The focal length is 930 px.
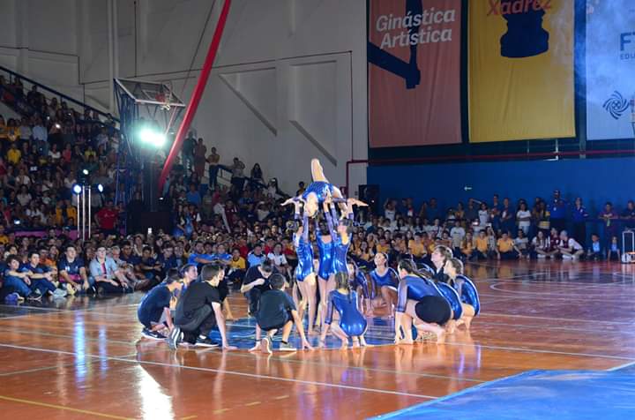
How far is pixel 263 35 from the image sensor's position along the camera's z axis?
1187 inches

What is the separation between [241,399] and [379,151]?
70.0 feet

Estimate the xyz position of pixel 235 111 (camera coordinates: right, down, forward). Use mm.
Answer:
(-2731, -3292, 31219)

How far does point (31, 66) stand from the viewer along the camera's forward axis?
31766 millimetres

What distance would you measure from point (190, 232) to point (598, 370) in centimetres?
1603

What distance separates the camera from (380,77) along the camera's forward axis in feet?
92.0

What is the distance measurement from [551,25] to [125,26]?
50.6 ft

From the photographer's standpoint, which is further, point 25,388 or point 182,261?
point 182,261

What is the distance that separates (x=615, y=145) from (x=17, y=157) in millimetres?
15989

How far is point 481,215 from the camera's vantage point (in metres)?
25.4

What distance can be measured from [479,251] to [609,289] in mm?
8630

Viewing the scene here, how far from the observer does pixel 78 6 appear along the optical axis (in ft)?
110

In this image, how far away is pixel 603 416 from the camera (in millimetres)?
6301

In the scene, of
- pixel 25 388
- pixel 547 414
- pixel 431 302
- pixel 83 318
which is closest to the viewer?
pixel 547 414

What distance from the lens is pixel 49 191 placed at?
23.5 metres

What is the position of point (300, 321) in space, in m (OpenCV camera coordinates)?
(-0.19, 1.22, 10.21)

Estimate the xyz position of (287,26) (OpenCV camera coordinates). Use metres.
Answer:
(-0.94, -5.85, 29.67)

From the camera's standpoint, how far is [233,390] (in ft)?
25.9

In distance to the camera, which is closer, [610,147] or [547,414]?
[547,414]

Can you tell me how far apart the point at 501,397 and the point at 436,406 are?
0.52 m

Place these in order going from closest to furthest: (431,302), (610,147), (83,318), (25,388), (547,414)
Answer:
(547,414), (25,388), (431,302), (83,318), (610,147)

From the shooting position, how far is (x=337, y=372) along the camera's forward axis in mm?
8641

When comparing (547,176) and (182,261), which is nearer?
(182,261)
